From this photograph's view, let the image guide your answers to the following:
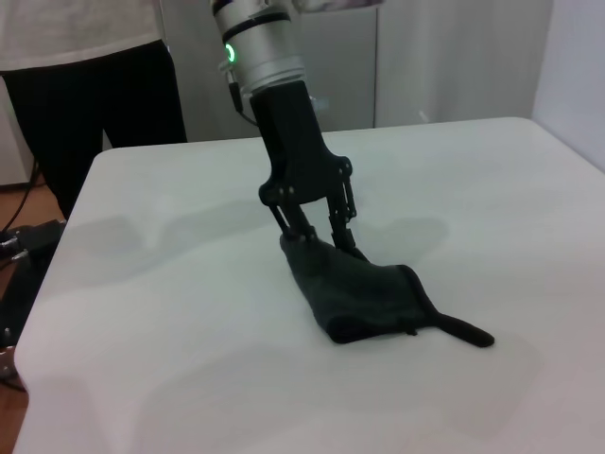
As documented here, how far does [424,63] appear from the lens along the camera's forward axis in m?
1.36

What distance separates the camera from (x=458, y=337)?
1.398 feet

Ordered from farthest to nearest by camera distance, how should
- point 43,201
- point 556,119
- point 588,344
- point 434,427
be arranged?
point 43,201, point 556,119, point 588,344, point 434,427

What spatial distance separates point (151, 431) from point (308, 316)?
0.475 feet

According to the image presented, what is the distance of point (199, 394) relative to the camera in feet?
1.27

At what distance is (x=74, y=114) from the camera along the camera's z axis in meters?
1.15

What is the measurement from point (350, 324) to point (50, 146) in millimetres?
975

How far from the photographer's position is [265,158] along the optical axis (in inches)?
27.42

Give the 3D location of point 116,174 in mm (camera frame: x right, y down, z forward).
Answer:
(-222, -63, 664)

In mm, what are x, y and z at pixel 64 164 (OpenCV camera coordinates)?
(-513, -136, 1214)

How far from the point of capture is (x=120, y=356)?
0.42 metres

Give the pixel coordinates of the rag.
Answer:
(373, 298)

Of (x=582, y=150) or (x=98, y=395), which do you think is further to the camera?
(x=582, y=150)

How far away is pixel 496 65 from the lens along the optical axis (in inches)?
42.93

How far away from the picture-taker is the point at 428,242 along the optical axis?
53.6 cm

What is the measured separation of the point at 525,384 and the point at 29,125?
3.547ft

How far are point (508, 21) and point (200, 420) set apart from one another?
36.80 inches
